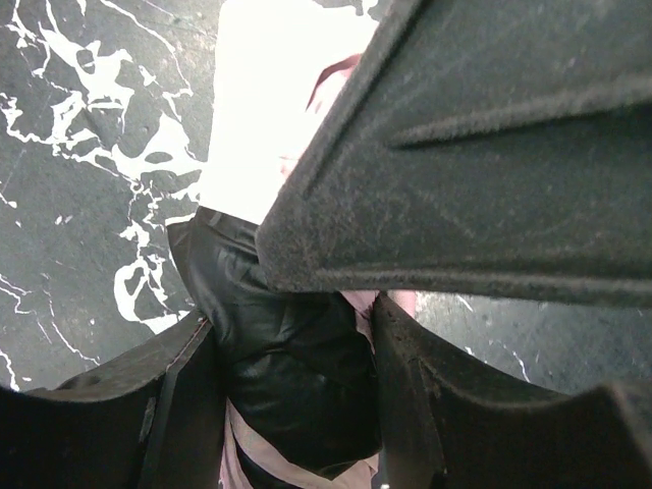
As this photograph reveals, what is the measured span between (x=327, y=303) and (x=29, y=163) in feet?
0.41

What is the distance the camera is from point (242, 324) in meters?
0.11

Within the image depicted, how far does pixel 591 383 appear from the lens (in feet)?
0.54

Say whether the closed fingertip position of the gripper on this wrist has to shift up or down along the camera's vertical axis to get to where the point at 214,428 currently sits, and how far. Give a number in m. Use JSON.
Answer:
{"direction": "down", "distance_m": 0.026}

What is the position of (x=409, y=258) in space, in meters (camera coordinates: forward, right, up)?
(0.067, 0.012, -0.002)

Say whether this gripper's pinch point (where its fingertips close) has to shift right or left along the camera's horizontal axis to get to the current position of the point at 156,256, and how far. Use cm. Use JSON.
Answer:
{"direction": "left", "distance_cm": 5.3}

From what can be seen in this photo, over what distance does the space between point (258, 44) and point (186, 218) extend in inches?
2.77

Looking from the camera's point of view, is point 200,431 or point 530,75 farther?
point 200,431

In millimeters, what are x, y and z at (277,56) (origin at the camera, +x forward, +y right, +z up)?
(108, -12, 46)

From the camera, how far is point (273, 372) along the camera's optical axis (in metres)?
0.11

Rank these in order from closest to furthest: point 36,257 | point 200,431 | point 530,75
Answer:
point 530,75
point 200,431
point 36,257

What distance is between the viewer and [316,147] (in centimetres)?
7.2

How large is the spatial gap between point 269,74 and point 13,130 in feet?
0.35

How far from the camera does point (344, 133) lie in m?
0.07

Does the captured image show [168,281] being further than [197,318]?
Yes

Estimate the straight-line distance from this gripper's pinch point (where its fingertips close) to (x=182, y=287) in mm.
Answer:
45

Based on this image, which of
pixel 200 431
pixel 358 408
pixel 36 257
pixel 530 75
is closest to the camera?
pixel 530 75

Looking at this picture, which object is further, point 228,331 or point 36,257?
point 36,257

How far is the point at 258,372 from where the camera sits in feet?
0.35

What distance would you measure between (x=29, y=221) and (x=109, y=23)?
77 mm

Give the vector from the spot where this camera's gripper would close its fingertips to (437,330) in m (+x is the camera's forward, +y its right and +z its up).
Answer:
(0.012, 0.049, -0.012)

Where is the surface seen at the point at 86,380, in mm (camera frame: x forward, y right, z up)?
(74, -42, -24)

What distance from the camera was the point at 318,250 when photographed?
0.255 ft

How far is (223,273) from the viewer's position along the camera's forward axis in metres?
0.11

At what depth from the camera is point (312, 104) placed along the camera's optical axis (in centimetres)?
10.6

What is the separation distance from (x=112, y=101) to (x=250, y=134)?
77 mm

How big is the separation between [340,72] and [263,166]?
2.9cm
